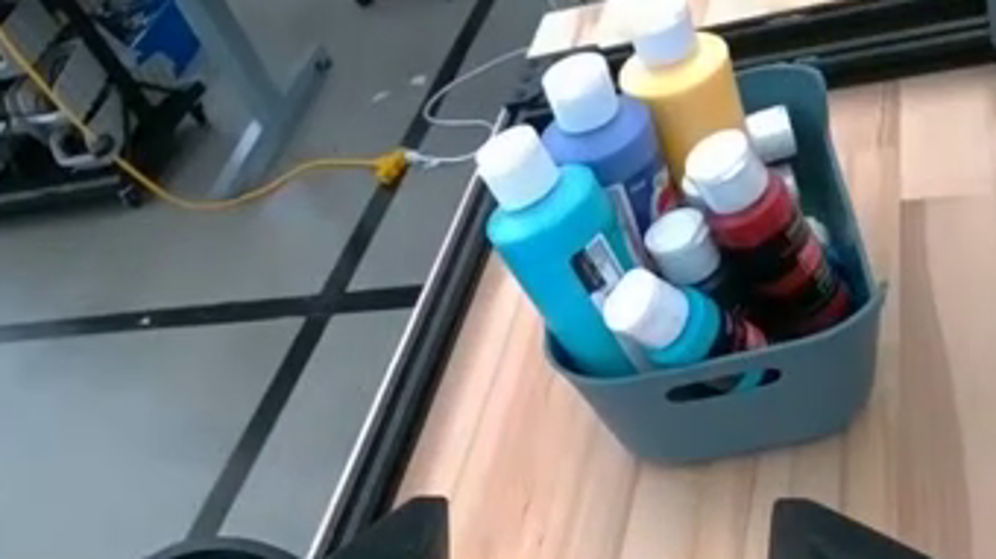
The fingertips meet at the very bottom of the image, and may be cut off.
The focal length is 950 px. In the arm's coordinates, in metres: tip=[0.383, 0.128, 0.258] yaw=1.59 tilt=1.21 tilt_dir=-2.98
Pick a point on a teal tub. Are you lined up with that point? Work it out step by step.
Teal tub: at (742, 390)
Where the gripper would land if lowered straight down: below the picture
Offset right in the picture ~ 0.008 m
Offset up in the picture ~ 0.221 m
Picture right, in the arm's axes = (cos(yaw), sin(yaw)) = (cos(1.59), sin(1.59)) = (-0.019, 1.000)
Picture up, in the arm's axes = (-sin(yaw), cos(yaw)) = (-1.000, -0.019)
Move = offset right * picture right + offset up * picture up = 0.008 * (-0.019, 1.000) + 0.221 * (-1.000, -0.019) = (-0.221, 0.004) m
Target = tip + move = (0.383, 0.128) + (-0.221, 0.004) = (0.162, 0.132) m
Length of the move = sqrt((-0.221)**2 + 0.004**2) = 0.221 m
Lined up (within 0.02 m)? 0.221 >= 0.02, so no
